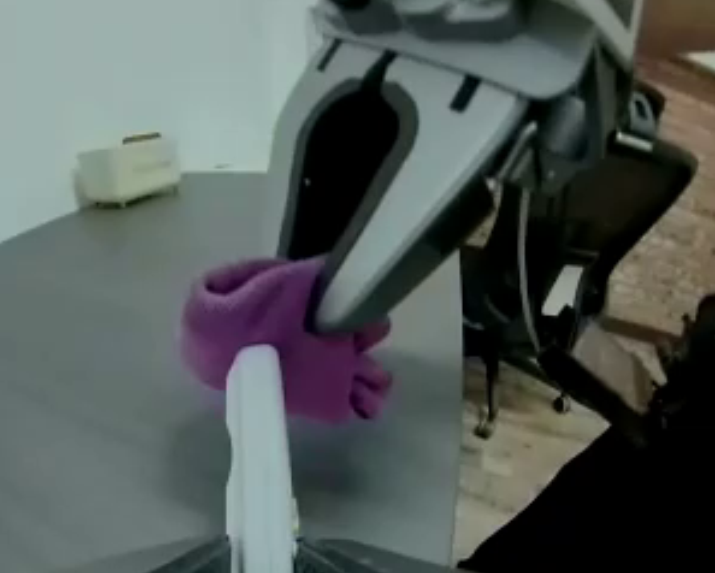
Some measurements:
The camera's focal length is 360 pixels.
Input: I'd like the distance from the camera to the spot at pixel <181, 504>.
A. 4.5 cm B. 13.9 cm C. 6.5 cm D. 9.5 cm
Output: B.
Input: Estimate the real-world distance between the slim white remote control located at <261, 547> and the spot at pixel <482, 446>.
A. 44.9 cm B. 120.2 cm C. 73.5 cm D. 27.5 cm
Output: B.
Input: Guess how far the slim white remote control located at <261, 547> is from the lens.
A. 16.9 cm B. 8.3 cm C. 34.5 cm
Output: B.
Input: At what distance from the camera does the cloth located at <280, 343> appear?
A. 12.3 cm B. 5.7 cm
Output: A.
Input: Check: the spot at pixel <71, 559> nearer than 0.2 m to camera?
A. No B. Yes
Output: B.
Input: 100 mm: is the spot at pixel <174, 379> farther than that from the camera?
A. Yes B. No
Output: A.
